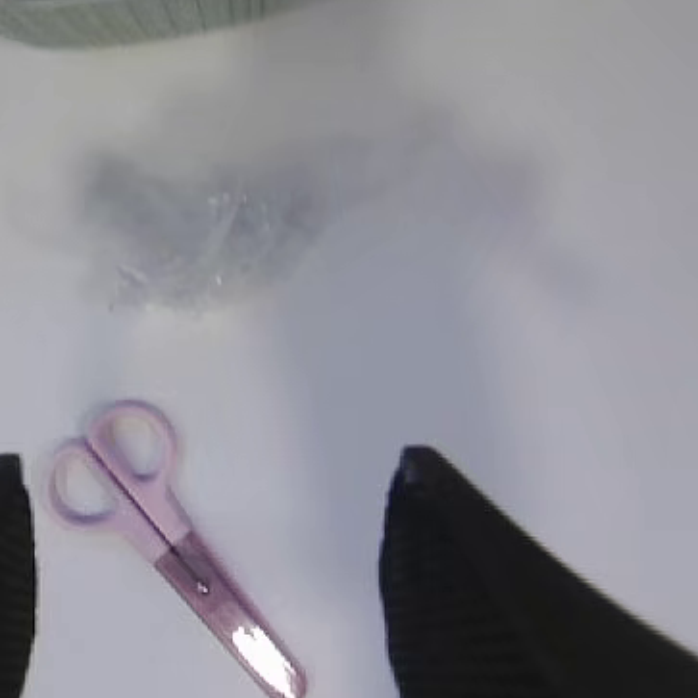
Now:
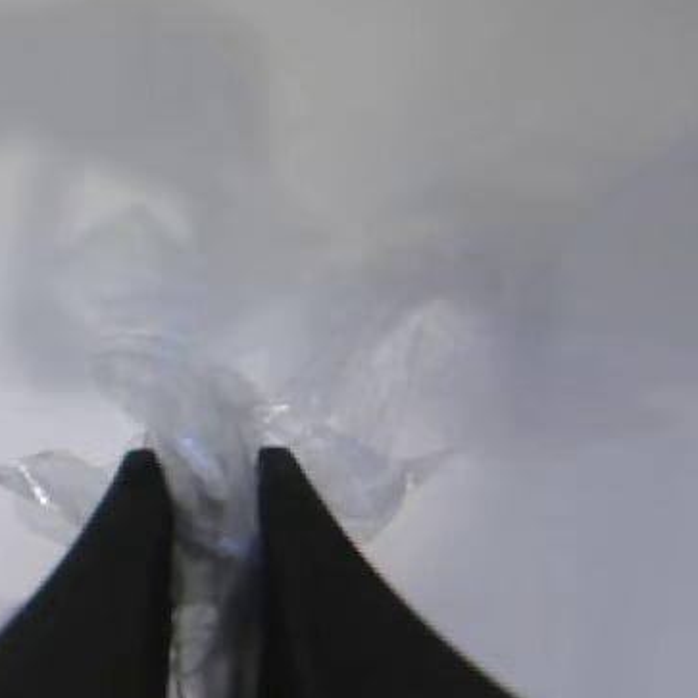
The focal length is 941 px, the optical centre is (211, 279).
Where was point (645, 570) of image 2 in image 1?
[375, 332]
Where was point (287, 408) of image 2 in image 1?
[184, 290]
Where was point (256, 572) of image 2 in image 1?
on the gripper
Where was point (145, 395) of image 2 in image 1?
[112, 301]
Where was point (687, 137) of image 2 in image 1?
[329, 123]
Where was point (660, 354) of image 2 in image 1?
[348, 221]
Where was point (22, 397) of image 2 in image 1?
[49, 318]
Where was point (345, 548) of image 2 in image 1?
on the gripper
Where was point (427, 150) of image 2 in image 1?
[221, 152]
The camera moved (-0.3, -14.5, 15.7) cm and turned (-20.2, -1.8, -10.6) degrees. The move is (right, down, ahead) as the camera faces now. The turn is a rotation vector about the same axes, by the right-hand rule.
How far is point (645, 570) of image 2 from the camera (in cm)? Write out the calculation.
Same point in image 1: (375, 332)
Lens distortion: small
Without the rotation = (375, 332) rotated by (20.2, 1.8, 10.6) degrees = (431, 27)
Parallax in y = 27 - 570 = -543 px
Pixels from centre = 27 - 279 = -252 px
Depth = (focal length · move down - pixels from centre · move ahead) / parallax = (941 · (-14.5) - (-252) · 15.7) / (-543) = (-13644.5 - (-3956.4)) / (-543) = -9688.1 / (-543) = 17.8 cm
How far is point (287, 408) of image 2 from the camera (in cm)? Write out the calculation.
Same point in image 1: (184, 290)
Lens distortion: small
Without the rotation = (184, 290) rotated by (20.2, 1.8, 10.6) degrees = (243, -56)
Parallax in y = -56 - 408 = -464 px
Pixels from centre = -56 - 279 = -335 px
Depth = (focal length · move down - pixels from centre · move ahead) / parallax = (941 · (-14.5) - (-335) · 15.7) / (-464) = (-13644.5 - (-5259.5)) / (-464) = -8385 / (-464) = 18.1 cm
